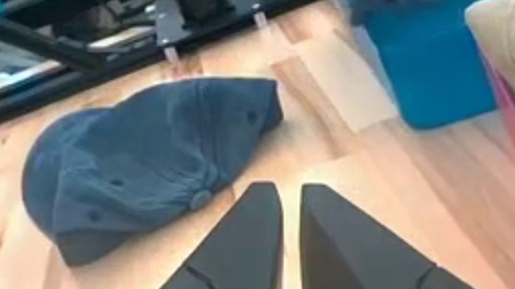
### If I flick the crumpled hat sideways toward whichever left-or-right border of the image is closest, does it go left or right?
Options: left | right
left

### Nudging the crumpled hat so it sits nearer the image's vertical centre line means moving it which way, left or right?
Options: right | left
right

